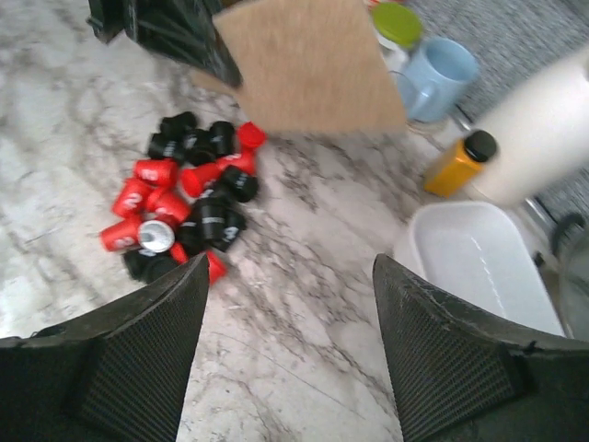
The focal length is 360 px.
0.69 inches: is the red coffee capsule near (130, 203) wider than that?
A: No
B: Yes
B

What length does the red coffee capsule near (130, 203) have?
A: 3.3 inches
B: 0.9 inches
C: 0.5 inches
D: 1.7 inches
D

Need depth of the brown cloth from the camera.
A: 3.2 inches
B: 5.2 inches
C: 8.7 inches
C

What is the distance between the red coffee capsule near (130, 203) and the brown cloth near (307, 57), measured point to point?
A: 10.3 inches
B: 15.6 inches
A

